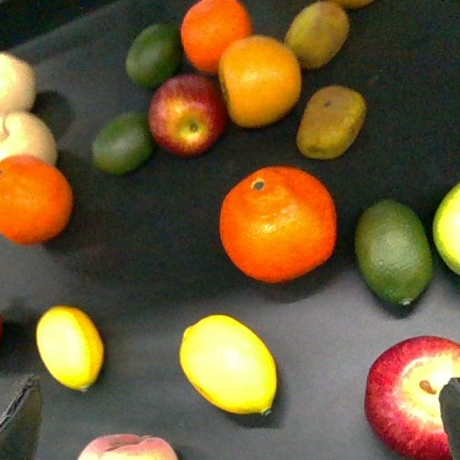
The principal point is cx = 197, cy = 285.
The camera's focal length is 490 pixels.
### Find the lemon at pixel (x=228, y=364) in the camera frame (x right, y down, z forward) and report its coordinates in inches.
(0.9, 2.4, 14.8)

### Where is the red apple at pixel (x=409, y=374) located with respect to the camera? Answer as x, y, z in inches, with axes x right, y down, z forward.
(5.4, 2.3, 12.4)

